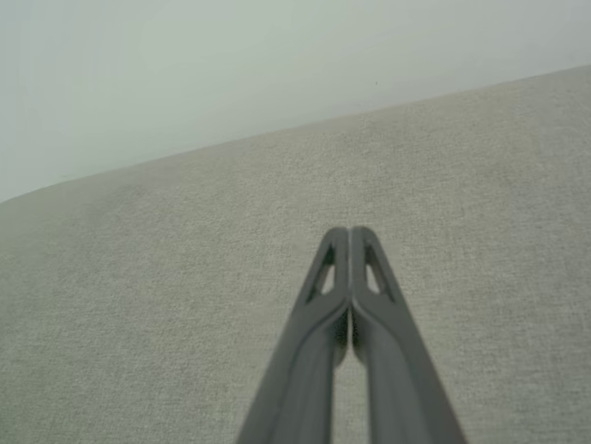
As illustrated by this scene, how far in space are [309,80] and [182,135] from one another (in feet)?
0.892

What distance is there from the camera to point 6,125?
0.896m

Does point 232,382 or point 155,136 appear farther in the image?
point 155,136

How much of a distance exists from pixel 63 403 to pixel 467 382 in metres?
0.261

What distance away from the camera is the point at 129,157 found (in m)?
0.874

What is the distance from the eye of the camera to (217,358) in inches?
10.85

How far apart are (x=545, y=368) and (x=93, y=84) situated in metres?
0.827

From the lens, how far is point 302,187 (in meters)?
0.391

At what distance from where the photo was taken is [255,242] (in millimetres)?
349

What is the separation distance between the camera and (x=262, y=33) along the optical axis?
65.6cm

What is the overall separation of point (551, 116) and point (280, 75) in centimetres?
45.1

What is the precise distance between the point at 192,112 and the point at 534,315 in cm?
68.6

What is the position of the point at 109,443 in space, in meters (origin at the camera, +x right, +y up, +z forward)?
(-0.111, -0.132, 0.264)

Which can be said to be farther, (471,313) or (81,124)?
(81,124)

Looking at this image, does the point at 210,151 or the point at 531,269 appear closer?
the point at 531,269

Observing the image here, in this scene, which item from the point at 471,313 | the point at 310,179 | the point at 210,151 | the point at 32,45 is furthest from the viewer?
the point at 32,45

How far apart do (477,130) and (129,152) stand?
27.59 inches

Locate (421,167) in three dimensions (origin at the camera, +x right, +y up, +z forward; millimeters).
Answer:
(108, 47, 351)

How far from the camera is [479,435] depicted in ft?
0.624

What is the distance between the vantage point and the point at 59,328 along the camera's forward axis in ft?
1.165

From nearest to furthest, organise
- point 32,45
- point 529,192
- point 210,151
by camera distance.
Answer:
point 529,192 → point 210,151 → point 32,45

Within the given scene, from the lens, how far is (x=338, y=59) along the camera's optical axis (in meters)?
0.654

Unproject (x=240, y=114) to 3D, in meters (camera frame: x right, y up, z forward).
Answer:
(-0.096, 0.192, 0.756)
